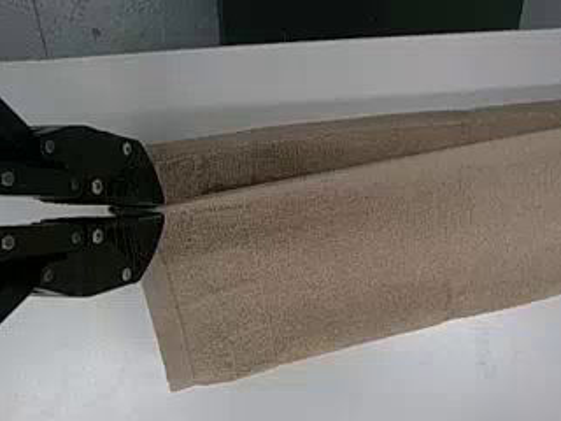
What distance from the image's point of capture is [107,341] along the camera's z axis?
10.05 inches

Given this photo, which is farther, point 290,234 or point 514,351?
point 514,351

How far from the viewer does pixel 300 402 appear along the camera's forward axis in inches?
12.43

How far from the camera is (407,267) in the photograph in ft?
0.920

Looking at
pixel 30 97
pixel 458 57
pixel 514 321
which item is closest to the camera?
pixel 30 97

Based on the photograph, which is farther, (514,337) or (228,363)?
(514,337)

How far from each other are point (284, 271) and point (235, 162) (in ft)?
0.261

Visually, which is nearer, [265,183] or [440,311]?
[265,183]

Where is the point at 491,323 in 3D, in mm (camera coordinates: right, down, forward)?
(193, 104, 341)

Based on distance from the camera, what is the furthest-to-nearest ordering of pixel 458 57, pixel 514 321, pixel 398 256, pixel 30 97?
pixel 514 321, pixel 398 256, pixel 458 57, pixel 30 97

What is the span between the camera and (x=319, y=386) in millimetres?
316

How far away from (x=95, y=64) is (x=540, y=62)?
0.287m

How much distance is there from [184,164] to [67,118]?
6.5cm

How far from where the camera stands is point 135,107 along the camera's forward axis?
210mm

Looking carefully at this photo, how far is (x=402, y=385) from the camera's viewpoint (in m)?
0.340

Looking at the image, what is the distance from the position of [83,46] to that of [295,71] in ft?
2.942

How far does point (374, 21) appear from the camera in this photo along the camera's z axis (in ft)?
2.226

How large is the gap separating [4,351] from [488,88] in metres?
0.358

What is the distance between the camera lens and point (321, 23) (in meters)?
0.656

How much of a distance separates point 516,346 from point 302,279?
9.93 inches

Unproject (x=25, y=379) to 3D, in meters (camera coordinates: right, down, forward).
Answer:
(-0.164, 0.109, 0.248)

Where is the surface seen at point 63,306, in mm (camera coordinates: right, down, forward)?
(-136, 60, 242)

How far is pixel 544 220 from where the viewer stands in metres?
0.303
